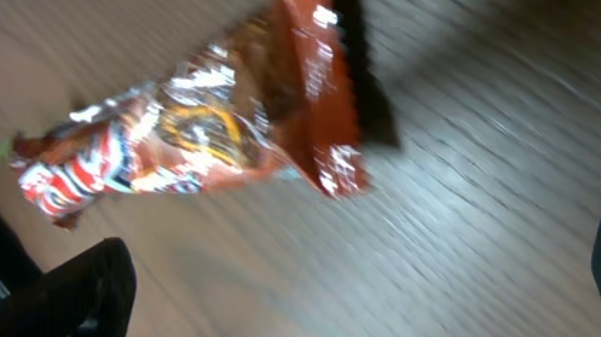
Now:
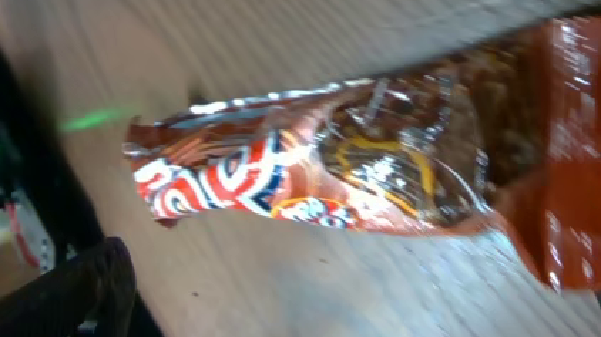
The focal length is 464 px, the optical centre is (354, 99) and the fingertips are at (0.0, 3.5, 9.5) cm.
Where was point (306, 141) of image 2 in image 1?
[139, 119]
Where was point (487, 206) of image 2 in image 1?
[270, 143]
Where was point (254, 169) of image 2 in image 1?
[105, 152]
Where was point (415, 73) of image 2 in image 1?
[205, 48]
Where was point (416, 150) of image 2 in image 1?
[220, 109]
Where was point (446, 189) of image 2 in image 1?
[246, 137]
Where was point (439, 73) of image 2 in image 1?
[220, 45]
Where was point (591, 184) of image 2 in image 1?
[338, 110]
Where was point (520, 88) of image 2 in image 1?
[274, 46]
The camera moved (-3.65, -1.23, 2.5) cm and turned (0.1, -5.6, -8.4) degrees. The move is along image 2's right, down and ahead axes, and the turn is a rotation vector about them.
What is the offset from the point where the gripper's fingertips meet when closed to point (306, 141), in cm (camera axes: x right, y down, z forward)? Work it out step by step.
In image 1: (139, 119)
Lens distortion: small
Corrected for the turn = (139, 119) rotated by (-0.1, 5.6, 8.4) degrees = (191, 92)
Parallax in x = 191 - 306 = -115 px
Pixels from centre = 191 - 354 = -163 px
Depth = (focal length × move right - pixels from centre × move ahead) / parallax = (464 × (-3.65) - (-163) × 2.5) / (-115) = (-1693.6 - (-407.5)) / (-115) = -1286.1 / (-115) = 11.2 cm
Right of the camera = (x - centre x) × depth / focal length = (306 - 354) × 11.2 / 464 = -1.2 cm
Down from the camera = (y - centre y) × depth / focal length = (141 - 99) × 11.2 / 464 = 1.0 cm
From the fingertips = (right, down, depth) - fingertips = (-1.2, 1.0, 11.2) - (0.0, 3.5, 9.5) = (-1.2, -2.5, 1.7) cm
If I closed now, would that point be between the fingertips? no
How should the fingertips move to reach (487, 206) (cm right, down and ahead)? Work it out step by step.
In image 1: (270, 143)
Lens distortion: small
Corrected for the turn = (270, 143) rotated by (-0.1, 5.6, 8.4) degrees = (311, 134)
Parallax in x = 311 - 487 = -176 px
Pixels from centre = 311 - 354 = -43 px
Depth = (focal length × move right - pixels from centre × move ahead) / parallax = (464 × (-3.65) - (-43) × 2.5) / (-176) = (-1693.6 - (-107.5)) / (-176) = -1586.1 / (-176) = 9.0 cm
Right of the camera = (x - centre x) × depth / focal length = (487 - 354) × 9.0 / 464 = 2.6 cm
Down from the camera = (y - centre y) × depth / focal length = (206 - 99) × 9.0 / 464 = 2.1 cm
From the fingertips = (right, down, depth) - fingertips = (2.6, 2.1, 9.0) - (0.0, 3.5, 9.5) = (2.6, -1.4, -0.5) cm
If I closed now, would that point be between the fingertips? maybe
